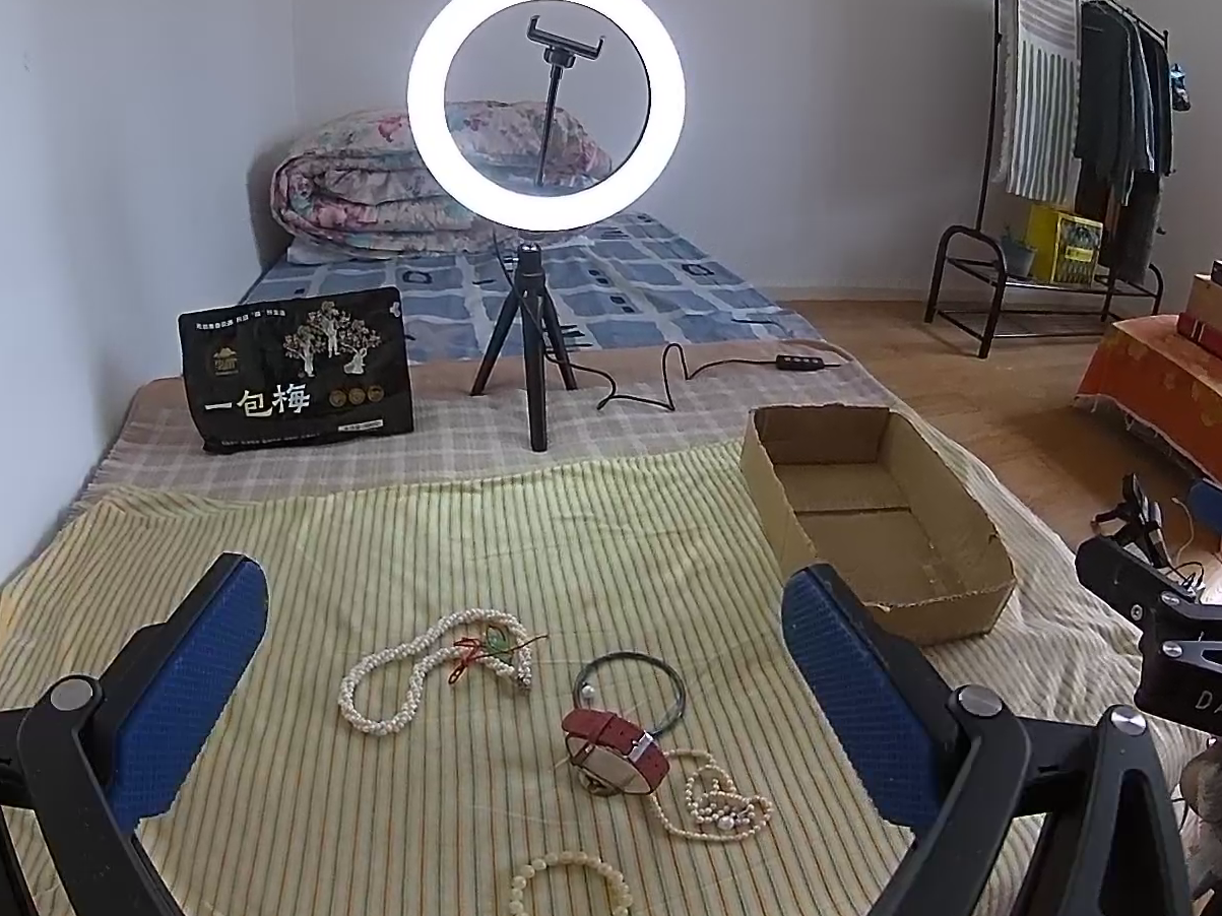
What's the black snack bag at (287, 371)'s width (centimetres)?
Around 14.8 centimetres across.
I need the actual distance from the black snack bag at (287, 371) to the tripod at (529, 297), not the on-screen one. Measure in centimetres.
It comes to 25.8 centimetres.
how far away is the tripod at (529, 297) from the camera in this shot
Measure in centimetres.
Looks like 63.4 centimetres.
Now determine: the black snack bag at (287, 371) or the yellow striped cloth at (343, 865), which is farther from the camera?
The more distant is the black snack bag.
